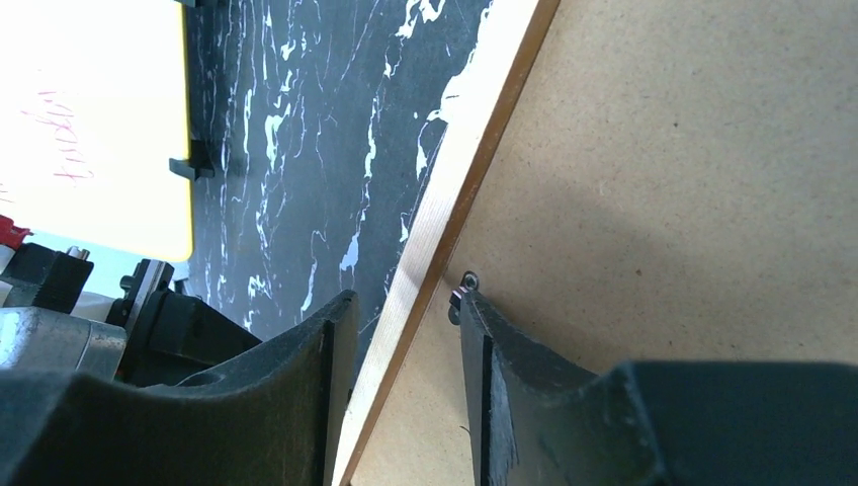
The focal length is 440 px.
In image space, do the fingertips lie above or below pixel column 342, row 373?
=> above
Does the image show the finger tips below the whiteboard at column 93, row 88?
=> yes
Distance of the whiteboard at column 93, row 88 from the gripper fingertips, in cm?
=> approx. 40cm
